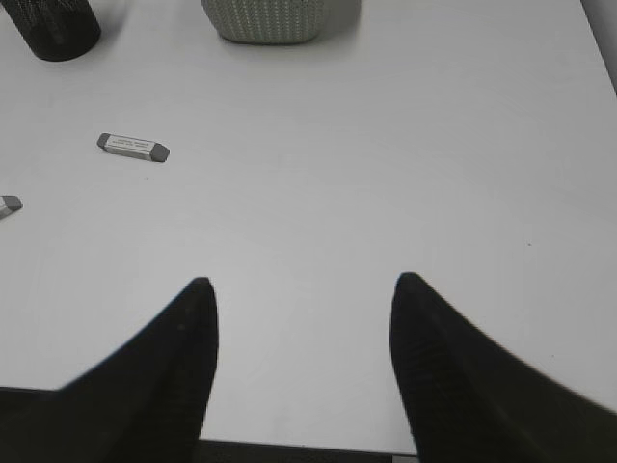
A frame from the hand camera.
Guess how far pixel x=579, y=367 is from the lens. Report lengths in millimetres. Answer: About 336 mm
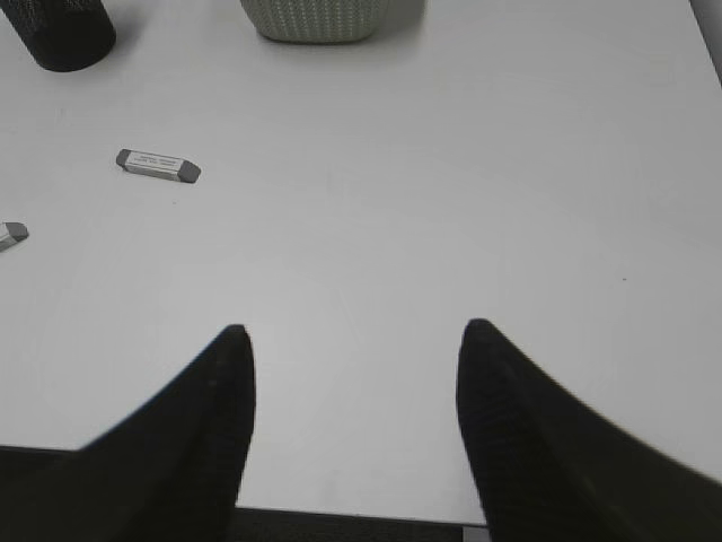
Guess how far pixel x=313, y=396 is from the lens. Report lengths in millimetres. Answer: About 352 mm
